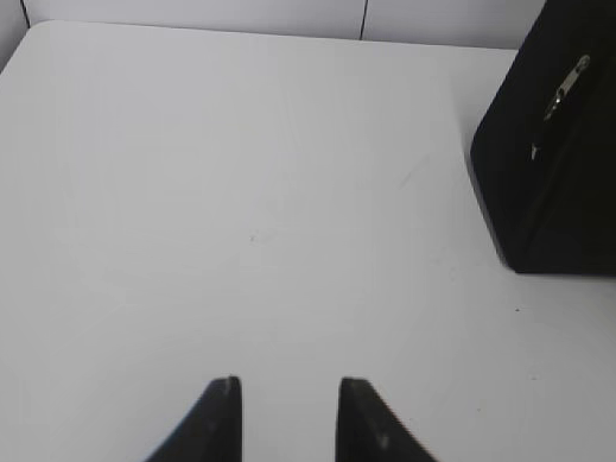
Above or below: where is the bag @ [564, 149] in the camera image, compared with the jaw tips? above
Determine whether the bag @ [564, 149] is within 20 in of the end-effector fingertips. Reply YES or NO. YES
